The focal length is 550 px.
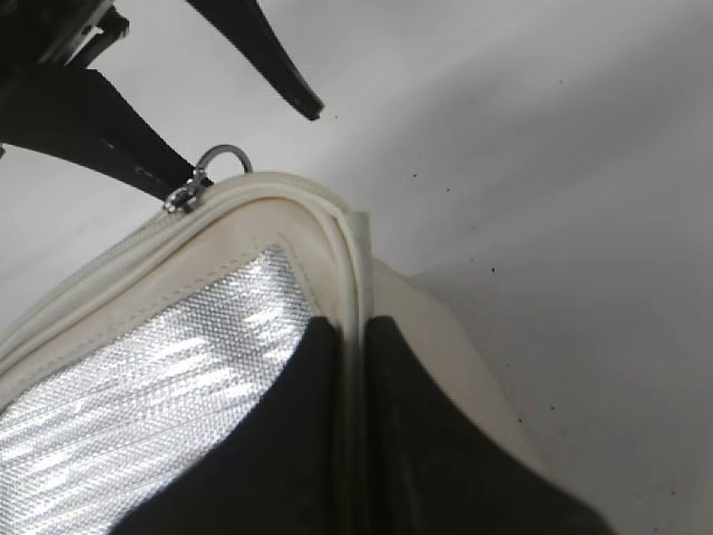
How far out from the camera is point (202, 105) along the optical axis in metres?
0.354

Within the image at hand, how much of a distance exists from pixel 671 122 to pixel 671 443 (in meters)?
0.132

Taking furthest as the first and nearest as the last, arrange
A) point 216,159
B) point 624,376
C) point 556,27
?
1. point 216,159
2. point 556,27
3. point 624,376

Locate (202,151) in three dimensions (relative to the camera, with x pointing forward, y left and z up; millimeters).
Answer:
(343, 98, 60)

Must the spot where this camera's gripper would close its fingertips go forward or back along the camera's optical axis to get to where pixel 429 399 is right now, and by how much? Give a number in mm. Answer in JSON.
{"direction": "back", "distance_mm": 37}

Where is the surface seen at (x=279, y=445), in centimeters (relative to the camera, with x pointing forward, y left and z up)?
(7.3, 1.1, -2.6)

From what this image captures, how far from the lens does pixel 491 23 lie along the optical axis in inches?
11.21

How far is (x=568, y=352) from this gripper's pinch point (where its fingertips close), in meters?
0.140

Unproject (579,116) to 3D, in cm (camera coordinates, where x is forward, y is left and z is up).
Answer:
(25.4, -10.2, 6.0)

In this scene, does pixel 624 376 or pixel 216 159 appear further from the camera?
pixel 216 159

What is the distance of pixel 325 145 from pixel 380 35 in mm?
71

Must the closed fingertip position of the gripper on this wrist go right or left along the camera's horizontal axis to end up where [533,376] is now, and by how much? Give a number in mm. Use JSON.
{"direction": "right", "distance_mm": 74}

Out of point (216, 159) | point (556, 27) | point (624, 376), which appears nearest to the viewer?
point (624, 376)

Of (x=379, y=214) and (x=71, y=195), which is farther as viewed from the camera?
(x=71, y=195)

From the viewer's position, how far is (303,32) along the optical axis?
0.336 m

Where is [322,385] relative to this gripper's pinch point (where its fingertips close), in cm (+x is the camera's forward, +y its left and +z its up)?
(-3.2, 0.5, 0.3)

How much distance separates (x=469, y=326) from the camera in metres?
0.248

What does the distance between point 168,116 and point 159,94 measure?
0.071 ft

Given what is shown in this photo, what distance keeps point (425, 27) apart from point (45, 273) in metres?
0.290

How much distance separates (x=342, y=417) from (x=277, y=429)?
2.6cm

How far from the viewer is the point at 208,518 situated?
0.185ft

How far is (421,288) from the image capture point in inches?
10.18

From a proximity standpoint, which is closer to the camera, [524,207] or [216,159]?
[524,207]

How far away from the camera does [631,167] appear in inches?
9.39

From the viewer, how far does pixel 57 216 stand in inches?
14.93

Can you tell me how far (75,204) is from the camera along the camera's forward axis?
376 mm

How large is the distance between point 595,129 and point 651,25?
5.5 cm
